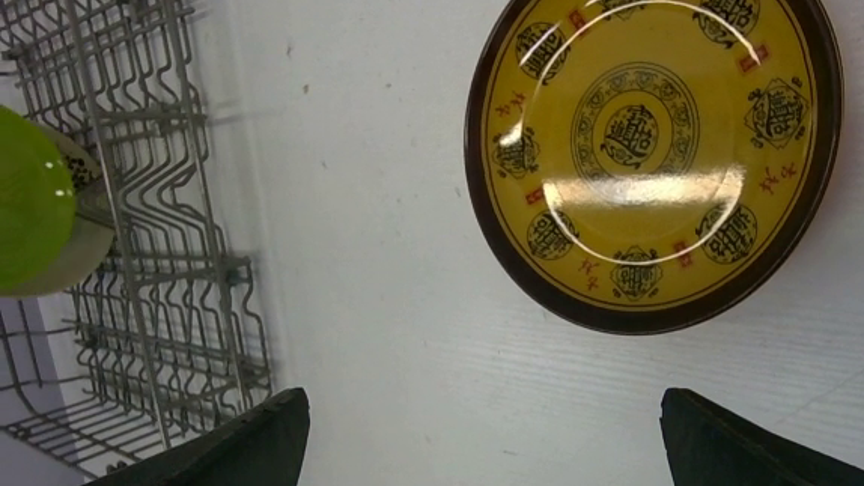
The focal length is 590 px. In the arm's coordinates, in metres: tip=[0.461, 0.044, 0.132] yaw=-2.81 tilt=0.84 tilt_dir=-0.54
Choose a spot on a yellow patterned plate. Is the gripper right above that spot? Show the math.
Yellow patterned plate: at (657, 100)
Spot straight below the gripper: (642, 317)
Offset right in the picture: about 0.000 m
Offset up in the picture: about 0.083 m
Picture right, in the arm's axes = (cos(yaw), sin(yaw)) = (cos(-2.81), sin(-2.81)) = (-0.946, -0.326)
Picture up, in the arm's axes = (-sin(yaw), cos(yaw)) = (0.326, -0.946)
Move = offset right * picture right + offset up * picture up = 0.000 * (-0.946, -0.326) + 0.083 * (0.326, -0.946) = (0.027, -0.079) m
Goal = tip + move = (0.461, 0.044) + (0.027, -0.079) = (0.488, -0.035) m
Length of the move = sqrt(0.027^2 + (-0.079)^2) = 0.083 m
Lined up (within 0.02 m)? 0.083 >= 0.02, so no
